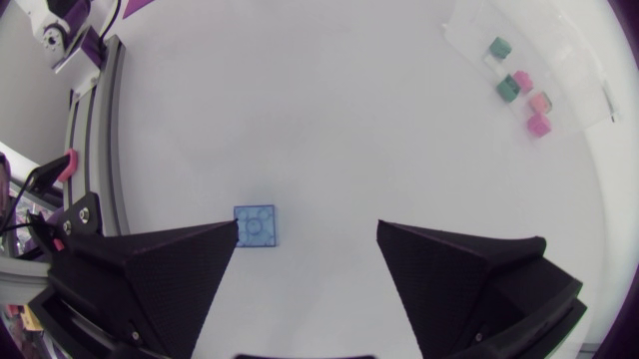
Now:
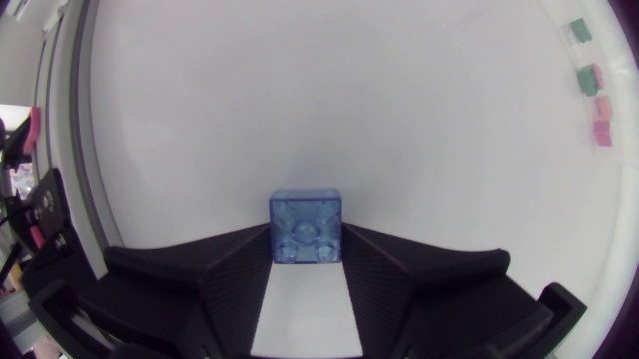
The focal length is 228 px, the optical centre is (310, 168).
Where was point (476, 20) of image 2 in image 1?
[376, 84]
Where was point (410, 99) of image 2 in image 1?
[325, 148]
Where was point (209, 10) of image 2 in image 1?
[204, 105]
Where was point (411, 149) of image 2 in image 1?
[328, 177]
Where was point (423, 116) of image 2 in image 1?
[334, 157]
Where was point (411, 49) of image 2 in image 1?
[324, 118]
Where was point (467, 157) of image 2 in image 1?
[373, 177]
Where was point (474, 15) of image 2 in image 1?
[375, 81]
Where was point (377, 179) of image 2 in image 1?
[308, 198]
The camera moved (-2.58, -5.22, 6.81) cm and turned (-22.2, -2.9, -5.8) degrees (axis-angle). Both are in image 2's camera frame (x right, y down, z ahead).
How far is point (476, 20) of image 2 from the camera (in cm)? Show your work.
Match in image 1: (376, 84)
Lens distortion: too large to triangulate
Estimated depth ≈ 10.3 cm
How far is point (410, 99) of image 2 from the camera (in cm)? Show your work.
Match in image 1: (325, 148)
Lens distortion: too large to triangulate
Estimated depth ≈ 10.9 cm
